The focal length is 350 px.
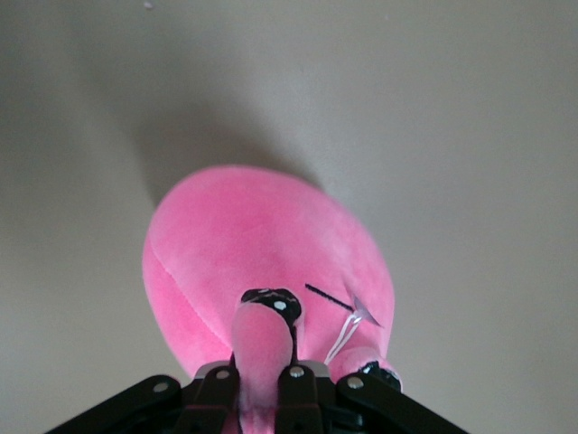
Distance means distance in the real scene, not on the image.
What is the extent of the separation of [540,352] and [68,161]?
0.592 metres

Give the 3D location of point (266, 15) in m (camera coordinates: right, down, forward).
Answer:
(-0.023, -0.191, 0.328)

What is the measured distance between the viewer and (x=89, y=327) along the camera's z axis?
1.282 feet

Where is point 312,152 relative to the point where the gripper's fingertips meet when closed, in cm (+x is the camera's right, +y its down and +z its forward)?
(3.3, -12.8, 19.7)

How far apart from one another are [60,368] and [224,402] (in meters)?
0.408

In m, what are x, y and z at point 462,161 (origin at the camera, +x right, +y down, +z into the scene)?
(0.184, -0.061, 0.373)

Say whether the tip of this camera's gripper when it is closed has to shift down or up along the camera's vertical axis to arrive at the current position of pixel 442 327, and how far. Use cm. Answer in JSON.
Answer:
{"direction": "down", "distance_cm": 7.2}

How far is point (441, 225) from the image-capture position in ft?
1.276

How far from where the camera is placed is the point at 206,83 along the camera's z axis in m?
0.339

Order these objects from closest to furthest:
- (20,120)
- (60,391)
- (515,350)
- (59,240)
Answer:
(20,120) → (59,240) → (60,391) → (515,350)

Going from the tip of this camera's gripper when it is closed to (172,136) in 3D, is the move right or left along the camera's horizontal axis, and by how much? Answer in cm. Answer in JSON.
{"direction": "left", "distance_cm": 10.8}

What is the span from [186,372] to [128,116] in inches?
11.49

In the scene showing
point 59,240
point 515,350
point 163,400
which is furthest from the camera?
point 515,350

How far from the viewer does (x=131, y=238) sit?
370mm

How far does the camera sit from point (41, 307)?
0.381 m

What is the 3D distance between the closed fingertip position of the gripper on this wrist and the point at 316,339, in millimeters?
102

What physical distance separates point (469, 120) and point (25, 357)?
55.4 centimetres

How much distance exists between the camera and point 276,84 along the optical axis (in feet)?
1.125

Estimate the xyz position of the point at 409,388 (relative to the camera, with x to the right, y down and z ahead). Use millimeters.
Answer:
(150, 215, 439)

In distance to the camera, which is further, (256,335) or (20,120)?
(20,120)

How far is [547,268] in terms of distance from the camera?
0.411 meters

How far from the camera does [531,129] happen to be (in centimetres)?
37.0

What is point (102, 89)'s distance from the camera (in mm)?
334

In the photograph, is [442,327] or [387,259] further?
[442,327]

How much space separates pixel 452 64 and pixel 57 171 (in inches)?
16.24

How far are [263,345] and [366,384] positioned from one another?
3.7 cm

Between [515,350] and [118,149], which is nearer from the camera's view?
[118,149]
